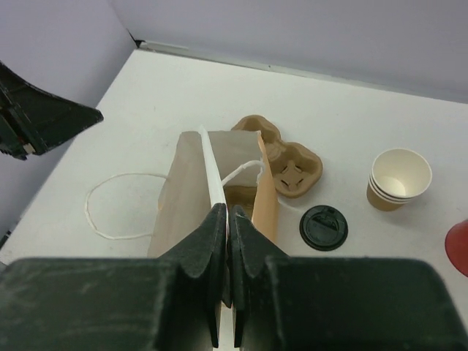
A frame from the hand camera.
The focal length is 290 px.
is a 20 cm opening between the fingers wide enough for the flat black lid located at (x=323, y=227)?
Yep.
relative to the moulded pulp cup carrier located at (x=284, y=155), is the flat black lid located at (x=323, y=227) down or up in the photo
Down.
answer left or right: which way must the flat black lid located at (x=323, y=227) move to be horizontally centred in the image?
Left.
